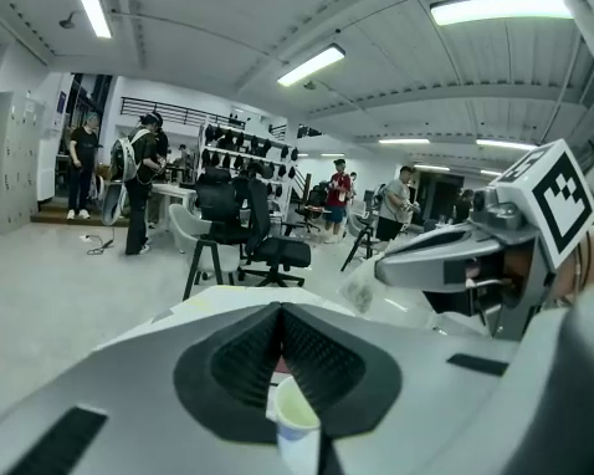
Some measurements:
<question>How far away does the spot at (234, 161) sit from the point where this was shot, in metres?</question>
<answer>I'd say 3.04 m.</answer>
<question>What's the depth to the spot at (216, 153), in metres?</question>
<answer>That's 2.77 m.</answer>
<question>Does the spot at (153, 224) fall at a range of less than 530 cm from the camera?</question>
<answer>Yes.</answer>
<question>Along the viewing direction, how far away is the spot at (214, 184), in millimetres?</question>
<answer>Looks like 2082 mm.</answer>
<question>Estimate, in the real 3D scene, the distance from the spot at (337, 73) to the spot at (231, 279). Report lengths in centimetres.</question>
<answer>roughly 318 cm</answer>
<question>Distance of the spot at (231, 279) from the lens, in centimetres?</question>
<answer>It's about 167 cm away.</answer>
